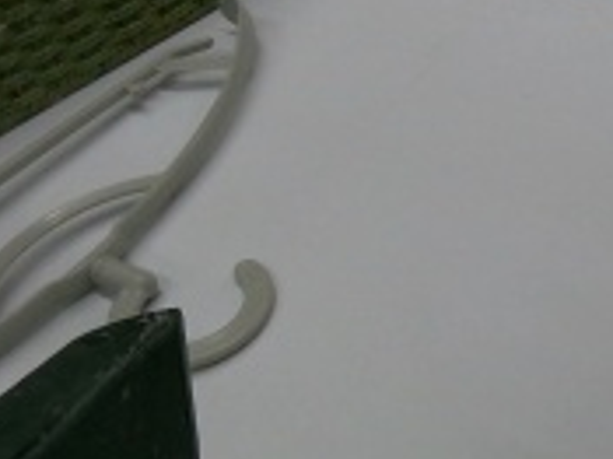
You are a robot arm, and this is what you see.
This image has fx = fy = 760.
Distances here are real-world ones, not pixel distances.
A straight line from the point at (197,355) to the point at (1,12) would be 25.3 centimeters long.
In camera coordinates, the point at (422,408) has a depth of 24.9 centimeters.
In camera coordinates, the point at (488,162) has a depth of 34.0 centimeters.
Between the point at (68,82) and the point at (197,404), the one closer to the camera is the point at (197,404).
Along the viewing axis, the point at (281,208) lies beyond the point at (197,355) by 6.1 centimeters.
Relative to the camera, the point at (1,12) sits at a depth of 45.1 centimeters.
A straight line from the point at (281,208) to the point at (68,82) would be 19.1 centimeters long.
